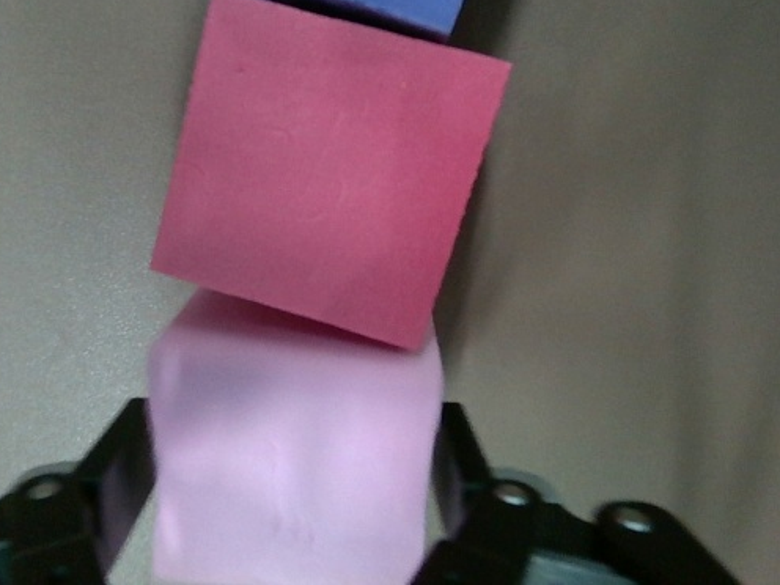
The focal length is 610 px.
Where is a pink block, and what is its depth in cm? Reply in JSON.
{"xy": [334, 143], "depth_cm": 12.1}
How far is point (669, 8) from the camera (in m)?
0.175
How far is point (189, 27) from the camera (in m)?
0.173
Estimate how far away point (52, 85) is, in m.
0.174
